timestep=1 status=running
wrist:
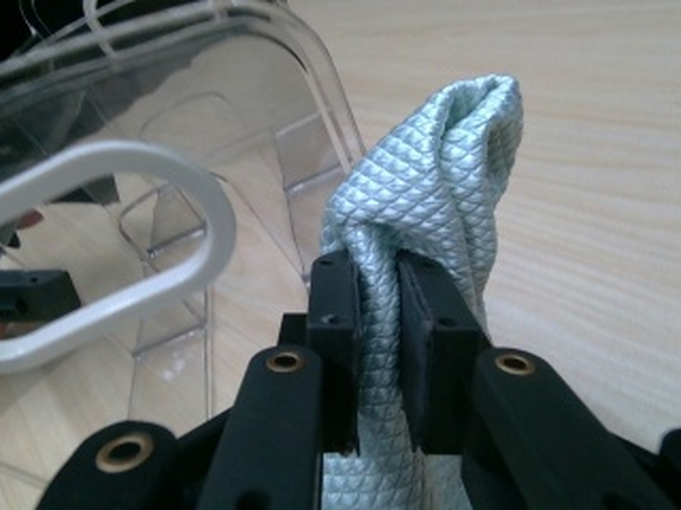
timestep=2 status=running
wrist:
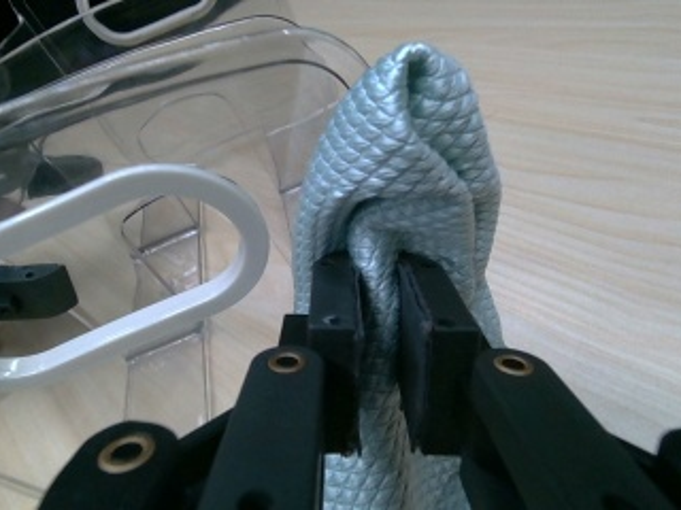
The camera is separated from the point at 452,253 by ninety-seven millimetres.
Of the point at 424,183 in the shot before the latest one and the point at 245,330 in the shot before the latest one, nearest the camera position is the point at 424,183 in the shot before the latest one.
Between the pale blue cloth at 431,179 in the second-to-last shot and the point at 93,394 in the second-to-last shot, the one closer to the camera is the pale blue cloth at 431,179 in the second-to-last shot.
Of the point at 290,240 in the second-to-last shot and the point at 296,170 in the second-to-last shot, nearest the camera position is the point at 290,240 in the second-to-last shot.
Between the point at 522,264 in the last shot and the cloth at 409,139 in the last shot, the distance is one hundred forty-five millimetres.
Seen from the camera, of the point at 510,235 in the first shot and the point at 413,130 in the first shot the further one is the point at 510,235 in the first shot.
